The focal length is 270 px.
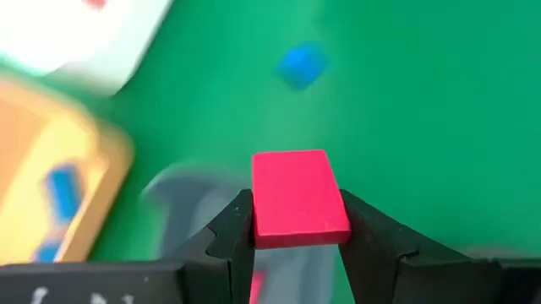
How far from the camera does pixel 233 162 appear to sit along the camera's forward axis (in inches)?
11.24

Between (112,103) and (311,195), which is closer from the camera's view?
(311,195)

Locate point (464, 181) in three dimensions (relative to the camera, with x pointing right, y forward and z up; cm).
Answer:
(17.8, 25.1, -2.4)

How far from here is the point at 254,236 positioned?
0.244 feet

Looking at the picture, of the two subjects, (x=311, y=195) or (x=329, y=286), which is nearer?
(x=311, y=195)

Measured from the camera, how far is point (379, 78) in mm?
278

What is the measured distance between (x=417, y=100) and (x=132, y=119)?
0.999 ft

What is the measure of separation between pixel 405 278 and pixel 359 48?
273 millimetres

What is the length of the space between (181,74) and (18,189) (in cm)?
22.7

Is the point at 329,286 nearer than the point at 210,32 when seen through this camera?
Yes

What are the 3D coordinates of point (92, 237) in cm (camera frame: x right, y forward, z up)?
(-18.6, 28.1, -8.6)

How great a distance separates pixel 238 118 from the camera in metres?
0.29

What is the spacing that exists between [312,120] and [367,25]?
11.8cm

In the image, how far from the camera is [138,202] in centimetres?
29.3

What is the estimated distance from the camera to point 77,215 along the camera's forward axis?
0.819ft

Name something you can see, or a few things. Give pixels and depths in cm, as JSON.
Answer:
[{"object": "pink-red block", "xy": [301, 198], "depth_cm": 9.0}, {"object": "grey-blue bin", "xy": [190, 198], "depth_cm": 26.9}]

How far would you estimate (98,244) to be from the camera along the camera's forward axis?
0.956 ft

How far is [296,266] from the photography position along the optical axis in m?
0.26
